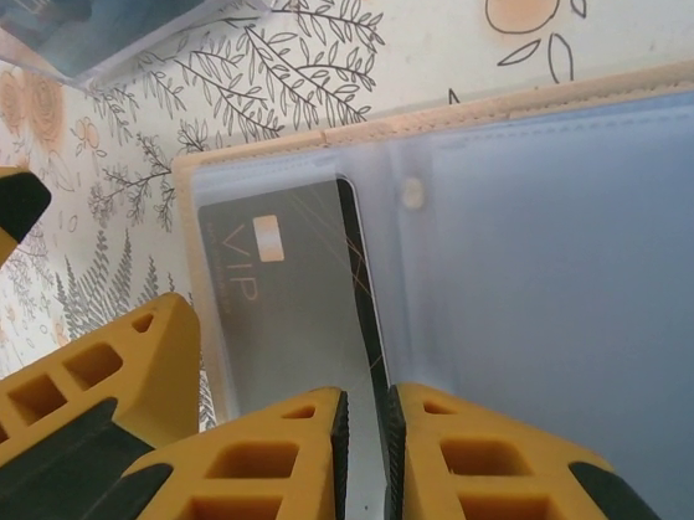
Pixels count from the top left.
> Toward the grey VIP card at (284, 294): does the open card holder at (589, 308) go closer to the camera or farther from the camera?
farther
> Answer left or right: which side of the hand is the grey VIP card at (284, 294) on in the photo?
left
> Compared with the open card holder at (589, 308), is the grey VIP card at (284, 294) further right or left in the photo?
left
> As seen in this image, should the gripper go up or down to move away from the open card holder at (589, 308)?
down
